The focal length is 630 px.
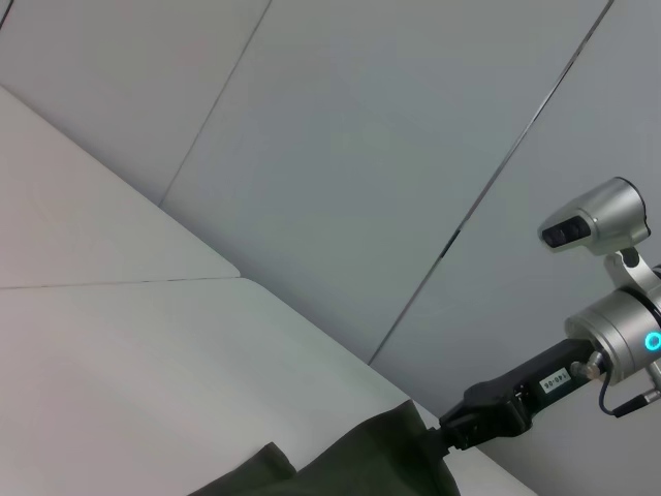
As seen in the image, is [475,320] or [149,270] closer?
[149,270]

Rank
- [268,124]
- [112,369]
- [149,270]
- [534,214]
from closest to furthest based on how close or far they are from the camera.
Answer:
[112,369] → [149,270] → [534,214] → [268,124]

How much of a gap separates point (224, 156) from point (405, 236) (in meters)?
0.291

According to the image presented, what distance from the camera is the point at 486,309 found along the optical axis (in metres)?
0.801

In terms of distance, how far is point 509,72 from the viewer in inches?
30.96

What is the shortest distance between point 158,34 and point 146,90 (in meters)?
0.083

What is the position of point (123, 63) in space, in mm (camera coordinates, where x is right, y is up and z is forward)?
(-304, 287, 963)

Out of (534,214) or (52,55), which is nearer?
(534,214)

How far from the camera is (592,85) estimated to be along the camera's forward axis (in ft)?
2.481

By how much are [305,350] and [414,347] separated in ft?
0.589

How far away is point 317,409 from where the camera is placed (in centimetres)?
59.3

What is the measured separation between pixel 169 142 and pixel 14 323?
0.544 m

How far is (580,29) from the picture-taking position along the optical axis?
76.0 centimetres

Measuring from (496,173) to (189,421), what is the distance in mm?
512

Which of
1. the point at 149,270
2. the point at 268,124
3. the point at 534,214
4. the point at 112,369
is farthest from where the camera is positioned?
the point at 268,124

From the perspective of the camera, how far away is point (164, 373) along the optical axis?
1.633ft

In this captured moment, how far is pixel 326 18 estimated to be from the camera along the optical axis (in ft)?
2.831

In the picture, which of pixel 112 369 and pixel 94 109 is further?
pixel 94 109

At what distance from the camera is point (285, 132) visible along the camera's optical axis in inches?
34.87

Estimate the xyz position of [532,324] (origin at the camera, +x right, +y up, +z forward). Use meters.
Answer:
(0.258, -0.090, 0.782)

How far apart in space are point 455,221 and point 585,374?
33.8 cm

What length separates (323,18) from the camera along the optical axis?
0.864 metres

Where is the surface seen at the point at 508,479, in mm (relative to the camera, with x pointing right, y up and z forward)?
(208, -256, 713)
